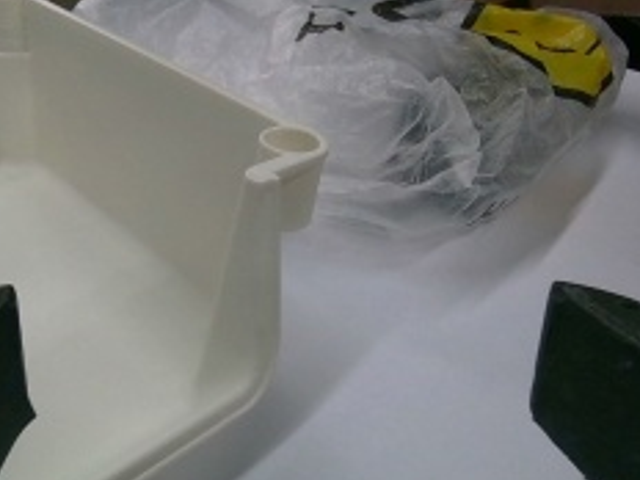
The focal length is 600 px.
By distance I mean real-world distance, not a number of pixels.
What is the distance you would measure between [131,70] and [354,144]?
0.339ft

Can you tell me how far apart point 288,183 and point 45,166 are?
166 millimetres

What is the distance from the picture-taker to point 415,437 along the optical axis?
195 mm

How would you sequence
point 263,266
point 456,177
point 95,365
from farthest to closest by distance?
point 456,177 → point 95,365 → point 263,266

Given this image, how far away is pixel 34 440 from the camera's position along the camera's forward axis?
0.161 meters

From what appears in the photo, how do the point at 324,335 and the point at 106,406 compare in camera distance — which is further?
the point at 324,335

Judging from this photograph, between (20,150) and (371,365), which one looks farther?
(20,150)

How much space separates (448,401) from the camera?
0.694 ft

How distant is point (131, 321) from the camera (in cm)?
20.6

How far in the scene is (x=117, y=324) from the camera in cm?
20.4

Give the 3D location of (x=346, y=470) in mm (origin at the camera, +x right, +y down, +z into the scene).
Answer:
(8, 69, 180)

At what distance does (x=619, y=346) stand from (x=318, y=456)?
0.385ft

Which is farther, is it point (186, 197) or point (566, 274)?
point (566, 274)

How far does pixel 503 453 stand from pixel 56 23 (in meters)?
0.229

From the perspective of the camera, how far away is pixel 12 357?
8.4cm

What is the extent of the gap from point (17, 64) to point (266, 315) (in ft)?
0.598

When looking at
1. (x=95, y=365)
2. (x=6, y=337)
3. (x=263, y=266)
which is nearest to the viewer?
(x=6, y=337)

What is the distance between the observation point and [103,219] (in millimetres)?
244

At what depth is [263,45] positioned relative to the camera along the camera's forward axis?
30.9 cm

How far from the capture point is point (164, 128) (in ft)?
0.675

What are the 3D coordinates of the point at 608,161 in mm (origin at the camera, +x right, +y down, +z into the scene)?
(171, -47, 397)

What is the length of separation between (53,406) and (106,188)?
10.0cm

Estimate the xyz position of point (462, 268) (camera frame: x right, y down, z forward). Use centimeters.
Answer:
(6.1, 1.3, 27.7)
